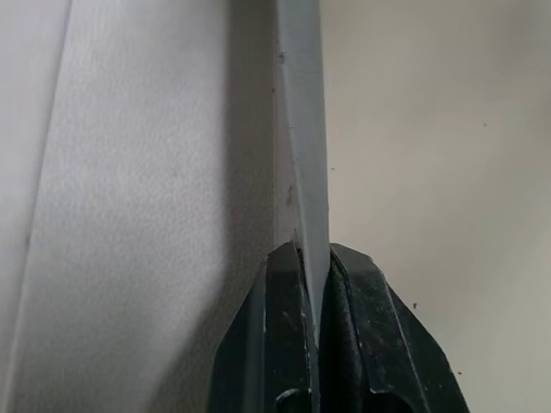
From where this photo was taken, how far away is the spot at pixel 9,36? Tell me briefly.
It's 11.9 cm away.
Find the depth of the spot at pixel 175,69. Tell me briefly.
It's roughly 11.9 cm from the lens.
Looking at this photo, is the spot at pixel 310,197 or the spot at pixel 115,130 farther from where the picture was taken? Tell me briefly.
The spot at pixel 115,130, I'd say.
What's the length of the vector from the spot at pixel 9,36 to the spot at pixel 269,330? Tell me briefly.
They're about 11.3 cm apart.
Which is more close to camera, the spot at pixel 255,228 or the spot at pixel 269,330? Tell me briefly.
The spot at pixel 269,330 is closer to the camera.
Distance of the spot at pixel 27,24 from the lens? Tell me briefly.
It's about 12.0 cm away.
